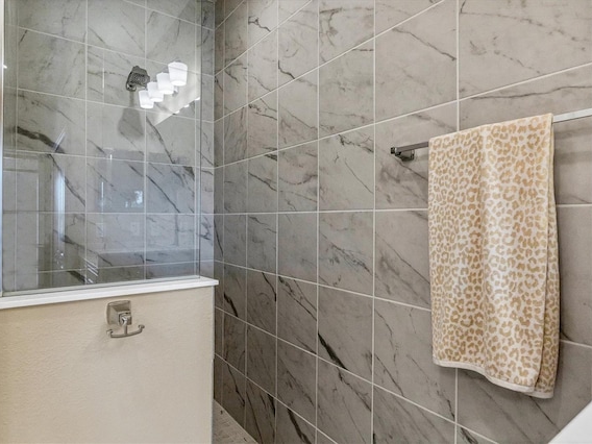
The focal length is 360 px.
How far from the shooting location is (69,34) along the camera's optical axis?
1.36m

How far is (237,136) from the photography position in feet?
7.13

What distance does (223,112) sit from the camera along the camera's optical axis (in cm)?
233

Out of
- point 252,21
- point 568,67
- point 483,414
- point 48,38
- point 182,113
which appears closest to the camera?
point 568,67

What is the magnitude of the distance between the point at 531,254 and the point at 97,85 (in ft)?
5.17

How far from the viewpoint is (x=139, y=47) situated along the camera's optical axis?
1.50m

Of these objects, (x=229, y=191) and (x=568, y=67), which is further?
(x=229, y=191)

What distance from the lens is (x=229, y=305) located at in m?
2.22

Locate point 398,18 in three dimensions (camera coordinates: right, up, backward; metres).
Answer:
(0.35, 0.69, -1.22)

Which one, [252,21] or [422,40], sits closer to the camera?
[422,40]

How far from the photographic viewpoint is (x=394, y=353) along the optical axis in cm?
124

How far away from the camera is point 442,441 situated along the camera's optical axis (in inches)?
43.4

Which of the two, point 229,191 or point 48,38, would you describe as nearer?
point 48,38

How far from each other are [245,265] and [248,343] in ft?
1.44

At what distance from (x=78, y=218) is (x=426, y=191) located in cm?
125

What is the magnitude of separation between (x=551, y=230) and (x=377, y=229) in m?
0.54

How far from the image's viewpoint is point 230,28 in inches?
88.4

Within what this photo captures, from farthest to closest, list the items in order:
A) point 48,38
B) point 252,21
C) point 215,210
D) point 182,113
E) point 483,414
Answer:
point 215,210 → point 252,21 → point 182,113 → point 48,38 → point 483,414

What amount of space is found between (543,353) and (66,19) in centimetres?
189

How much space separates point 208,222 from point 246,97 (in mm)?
868

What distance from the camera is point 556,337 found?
0.84m

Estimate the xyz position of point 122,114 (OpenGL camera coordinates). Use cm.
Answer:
(-70, 44, -145)

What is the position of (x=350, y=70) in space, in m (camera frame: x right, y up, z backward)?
(0.21, 0.59, -1.40)
